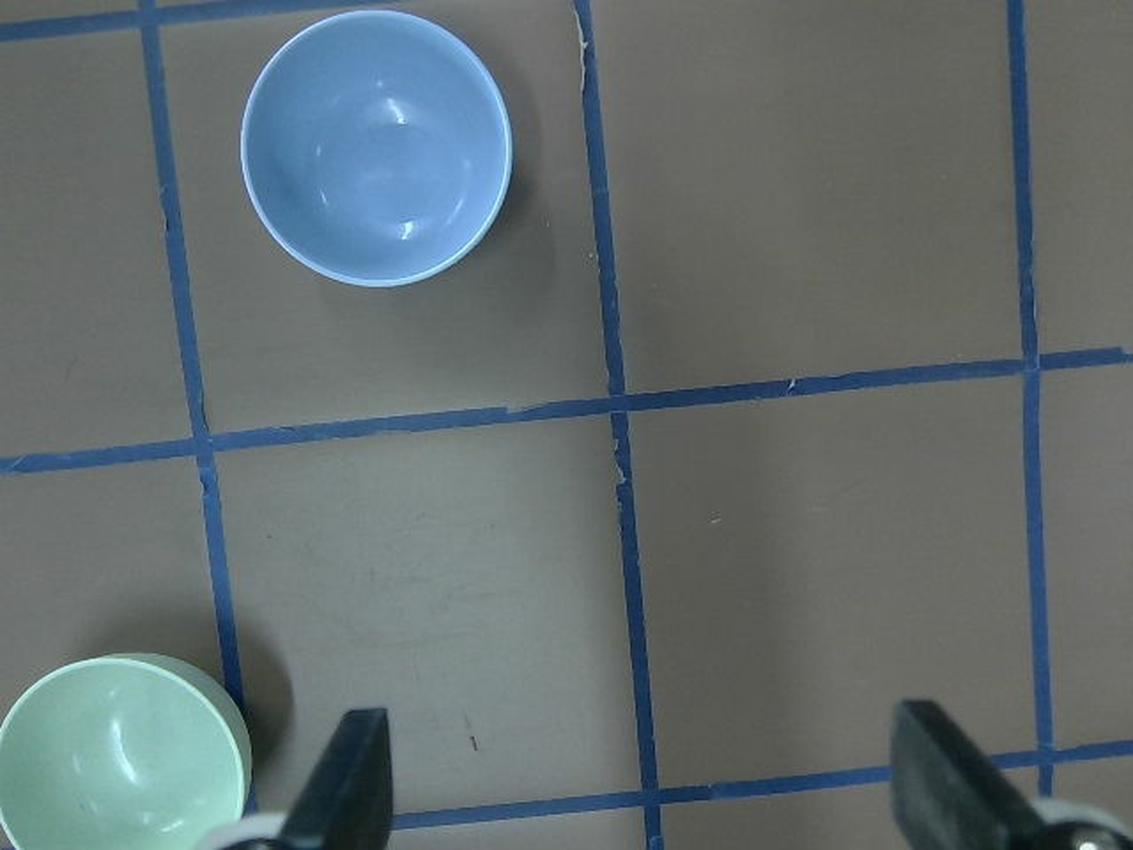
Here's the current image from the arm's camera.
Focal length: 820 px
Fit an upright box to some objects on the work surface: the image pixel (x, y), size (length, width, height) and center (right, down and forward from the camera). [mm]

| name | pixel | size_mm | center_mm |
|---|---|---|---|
| light blue bowl | [376, 146] | [134, 130, 51] | [-97, -143, 443] |

